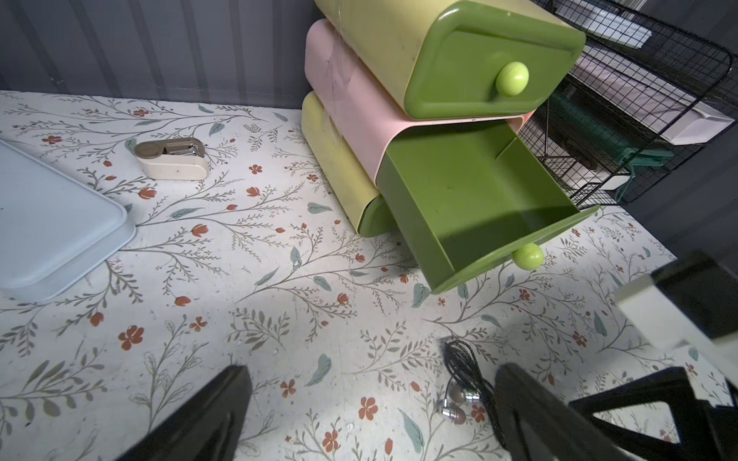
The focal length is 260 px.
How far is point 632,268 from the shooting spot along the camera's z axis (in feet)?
1.416

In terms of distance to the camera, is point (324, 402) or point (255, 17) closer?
point (324, 402)

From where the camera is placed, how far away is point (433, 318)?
28.2 cm

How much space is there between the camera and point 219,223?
282mm

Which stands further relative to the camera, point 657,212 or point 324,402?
point 657,212

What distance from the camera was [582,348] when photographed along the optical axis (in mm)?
308

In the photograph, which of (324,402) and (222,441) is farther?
(324,402)

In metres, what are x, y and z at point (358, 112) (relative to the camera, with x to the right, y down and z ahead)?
(-0.010, -0.103, 0.242)

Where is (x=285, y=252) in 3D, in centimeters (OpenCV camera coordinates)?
(-9.1, 2.3, 28.3)

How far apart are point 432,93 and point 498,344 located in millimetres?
249

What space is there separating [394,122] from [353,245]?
5.74 inches

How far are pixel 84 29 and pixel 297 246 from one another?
0.376m

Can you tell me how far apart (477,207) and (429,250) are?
0.415 feet

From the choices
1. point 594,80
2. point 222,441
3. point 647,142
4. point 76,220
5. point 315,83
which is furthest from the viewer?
point 594,80

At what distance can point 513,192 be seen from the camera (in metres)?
0.317

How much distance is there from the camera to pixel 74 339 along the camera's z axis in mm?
194

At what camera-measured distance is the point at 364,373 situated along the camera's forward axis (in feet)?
0.762

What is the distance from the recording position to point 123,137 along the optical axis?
31.8cm

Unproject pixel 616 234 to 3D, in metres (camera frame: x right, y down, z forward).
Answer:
(0.460, 0.006, 0.481)

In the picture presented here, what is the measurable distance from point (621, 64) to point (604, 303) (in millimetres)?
372

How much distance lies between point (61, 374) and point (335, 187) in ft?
0.879

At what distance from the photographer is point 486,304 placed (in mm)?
311

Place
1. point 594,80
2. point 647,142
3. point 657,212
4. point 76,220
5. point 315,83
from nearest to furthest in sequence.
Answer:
point 76,220 → point 315,83 → point 647,142 → point 594,80 → point 657,212
